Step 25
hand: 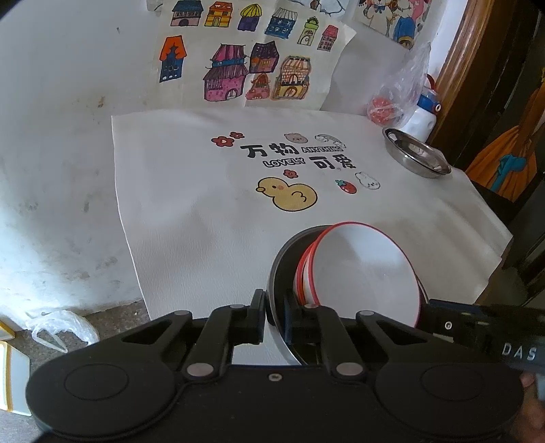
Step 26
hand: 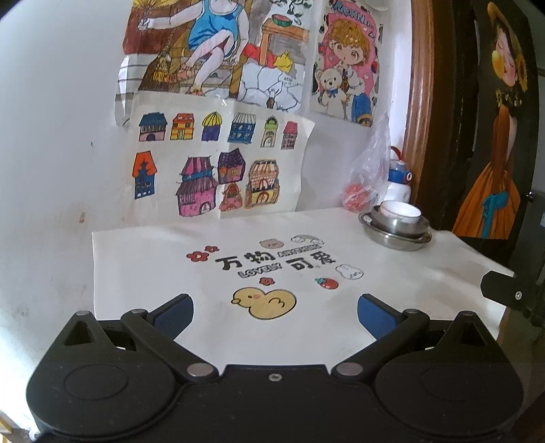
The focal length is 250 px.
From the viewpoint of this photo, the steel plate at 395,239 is 17 inches away.
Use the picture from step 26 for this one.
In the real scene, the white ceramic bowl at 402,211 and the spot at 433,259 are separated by 5 inches, point to point.
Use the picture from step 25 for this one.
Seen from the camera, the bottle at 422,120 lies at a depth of 21 inches.
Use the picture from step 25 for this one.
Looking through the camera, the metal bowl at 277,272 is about 6 inches away.
